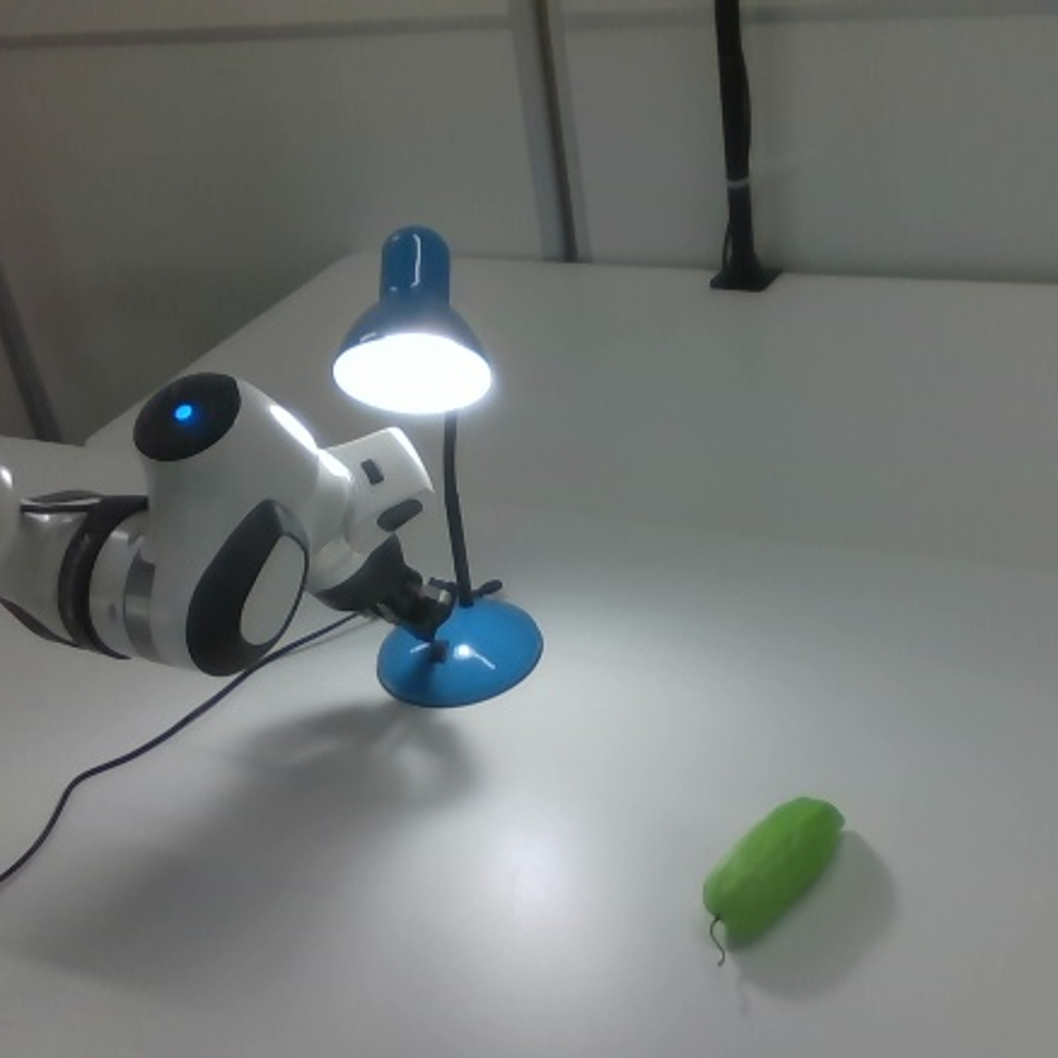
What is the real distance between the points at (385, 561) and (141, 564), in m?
0.204
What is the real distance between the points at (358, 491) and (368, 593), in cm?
8.8
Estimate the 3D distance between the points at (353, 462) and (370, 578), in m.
0.086
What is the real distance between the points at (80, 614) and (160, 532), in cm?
8.1
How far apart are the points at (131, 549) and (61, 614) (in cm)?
6.7
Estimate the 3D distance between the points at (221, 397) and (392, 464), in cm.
15.4
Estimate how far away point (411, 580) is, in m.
1.078
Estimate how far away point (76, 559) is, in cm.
90.0
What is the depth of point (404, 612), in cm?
111.4
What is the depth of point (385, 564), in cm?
104.1
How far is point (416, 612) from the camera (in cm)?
113.7
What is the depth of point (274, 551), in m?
0.890
